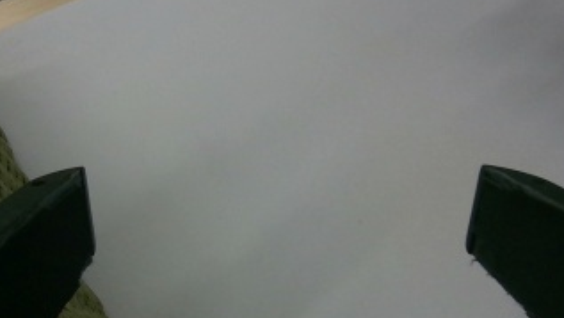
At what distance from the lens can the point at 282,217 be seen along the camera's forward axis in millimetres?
257

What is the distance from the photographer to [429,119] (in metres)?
0.312

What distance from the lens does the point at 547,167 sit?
289mm

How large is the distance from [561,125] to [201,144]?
27.5cm

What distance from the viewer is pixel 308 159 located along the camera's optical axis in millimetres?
285

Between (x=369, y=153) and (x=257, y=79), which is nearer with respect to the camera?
(x=369, y=153)

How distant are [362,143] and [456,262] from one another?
0.334 ft

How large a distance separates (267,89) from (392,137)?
107mm

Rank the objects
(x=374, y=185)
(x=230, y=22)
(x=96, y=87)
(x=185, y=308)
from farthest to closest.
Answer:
1. (x=230, y=22)
2. (x=96, y=87)
3. (x=374, y=185)
4. (x=185, y=308)

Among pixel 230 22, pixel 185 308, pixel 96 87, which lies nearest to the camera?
pixel 185 308

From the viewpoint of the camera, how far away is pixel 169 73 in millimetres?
333

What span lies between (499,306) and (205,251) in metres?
0.173

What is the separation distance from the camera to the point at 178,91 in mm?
321

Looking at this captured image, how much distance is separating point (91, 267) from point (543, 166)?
31.5 cm

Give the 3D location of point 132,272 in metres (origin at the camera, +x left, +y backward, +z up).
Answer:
(0.091, -0.230, -0.069)

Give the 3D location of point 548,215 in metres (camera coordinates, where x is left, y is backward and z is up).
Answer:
(-0.048, -0.074, -0.010)

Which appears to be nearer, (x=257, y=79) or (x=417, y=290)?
(x=417, y=290)

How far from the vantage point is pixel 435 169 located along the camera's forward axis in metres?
0.285

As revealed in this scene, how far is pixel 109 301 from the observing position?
21.8cm

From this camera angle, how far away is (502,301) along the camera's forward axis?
233 millimetres

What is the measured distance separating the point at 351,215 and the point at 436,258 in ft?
0.185

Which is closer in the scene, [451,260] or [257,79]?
[451,260]

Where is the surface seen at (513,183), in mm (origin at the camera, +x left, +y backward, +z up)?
(-46, -82, -5)
